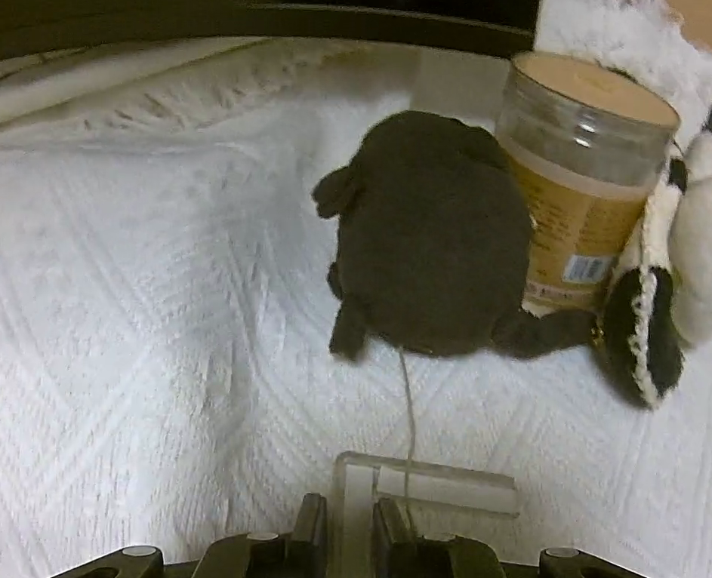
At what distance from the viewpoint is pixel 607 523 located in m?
0.17

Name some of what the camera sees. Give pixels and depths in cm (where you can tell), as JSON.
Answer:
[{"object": "black plush toy", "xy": [430, 235], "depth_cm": 18.3}, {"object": "clear plastic tag", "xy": [423, 484]}, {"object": "tan-lidded clear jar", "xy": [585, 174]}]

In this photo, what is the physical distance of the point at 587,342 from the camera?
22.5 centimetres

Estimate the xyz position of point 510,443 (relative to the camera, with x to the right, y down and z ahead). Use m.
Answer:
(0.054, 0.053, 0.187)

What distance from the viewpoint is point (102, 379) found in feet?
0.51

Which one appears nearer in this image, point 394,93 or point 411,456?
point 411,456

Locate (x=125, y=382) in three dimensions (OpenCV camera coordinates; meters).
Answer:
(-0.068, 0.026, 0.156)

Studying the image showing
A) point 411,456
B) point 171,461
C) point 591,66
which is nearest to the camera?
point 171,461

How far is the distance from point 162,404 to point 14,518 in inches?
2.39

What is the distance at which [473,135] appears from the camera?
0.20m

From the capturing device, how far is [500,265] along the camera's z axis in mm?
191

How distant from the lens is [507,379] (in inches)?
8.28

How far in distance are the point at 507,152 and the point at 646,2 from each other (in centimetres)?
24.6

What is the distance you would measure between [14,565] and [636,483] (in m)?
0.21

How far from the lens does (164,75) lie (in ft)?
0.98

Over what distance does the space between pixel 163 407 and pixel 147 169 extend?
109 millimetres

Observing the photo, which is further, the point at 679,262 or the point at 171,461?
the point at 679,262

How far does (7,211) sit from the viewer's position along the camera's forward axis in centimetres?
19.5
